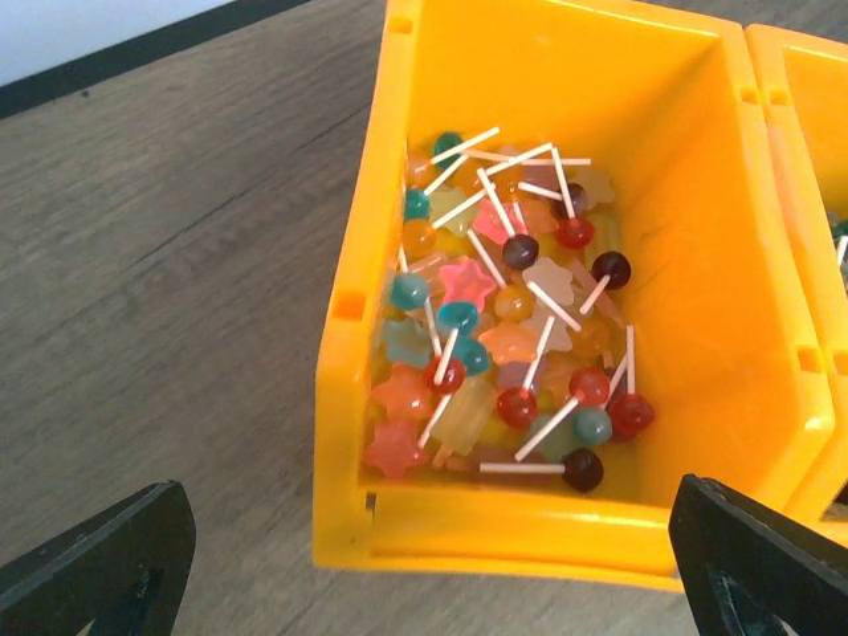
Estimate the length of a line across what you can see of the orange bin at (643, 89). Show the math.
Physical size ≈ 12.0 cm
Opposite edges: (337, 273), (806, 305)
Size in pixels = √((806 − 337)² + (305 − 273)²) = 470 px
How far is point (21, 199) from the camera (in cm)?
19.5
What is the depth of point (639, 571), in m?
0.15
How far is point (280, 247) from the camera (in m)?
0.20
